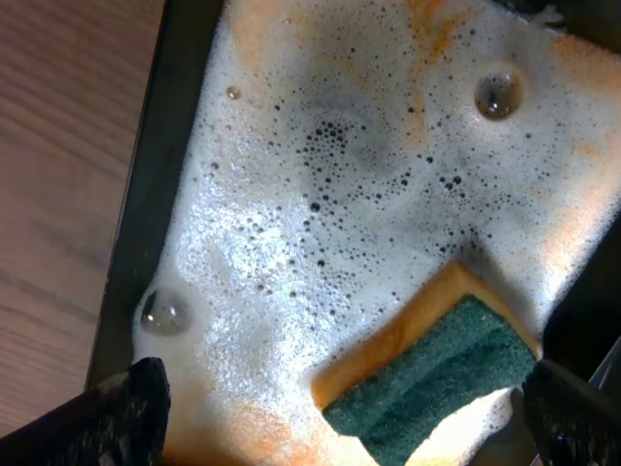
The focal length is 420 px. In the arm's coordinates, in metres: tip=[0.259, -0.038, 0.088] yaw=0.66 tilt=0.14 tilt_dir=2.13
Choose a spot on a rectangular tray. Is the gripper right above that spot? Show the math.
Rectangular tray: pixel (357, 170)
Going straight down, the gripper lands at: (342, 244)
Error right in the picture ~ 0.005 m
Error up in the picture ~ 0.033 m
Picture right, in the arm's axes = (cos(yaw), sin(yaw)) = (cos(0.66), sin(0.66)) = (0.790, 0.613)
Picture up, in the arm's axes = (-sin(yaw), cos(yaw)) = (-0.613, 0.790)
Move = error right * picture right + error up * picture up = 0.005 * (0.790, 0.613) + 0.033 * (-0.613, 0.790) = (-0.016, 0.029) m
Goal = tip + move = (0.259, -0.038) + (-0.016, 0.029) = (0.243, -0.009) m
Distance to move = sqrt((-0.016)**2 + 0.029**2) = 0.033 m
Lined up (within 0.02 m)? 0.033 >= 0.02, so no
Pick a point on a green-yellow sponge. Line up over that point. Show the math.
Green-yellow sponge: pixel (437, 377)
Going straight down, the gripper lands at: (342, 244)
Error right in the picture ~ 0.040 m
Error up in the picture ~ -0.050 m
Picture right, in the arm's axes = (cos(yaw), sin(yaw)) = (cos(0.66), sin(0.66)) = (0.790, 0.613)
Picture up, in the arm's axes = (-sin(yaw), cos(yaw)) = (-0.613, 0.790)
Move = error right * picture right + error up * picture up = 0.040 * (0.790, 0.613) + (-0.050) * (-0.613, 0.790) = (0.062, -0.015) m
Goal = tip + move = (0.259, -0.038) + (0.062, -0.015) = (0.321, -0.053) m
Distance to move = sqrt(0.062**2 + (-0.015)**2) = 0.064 m
Lined up before the move (within 0.02 m)? 0.064 >= 0.02, so no
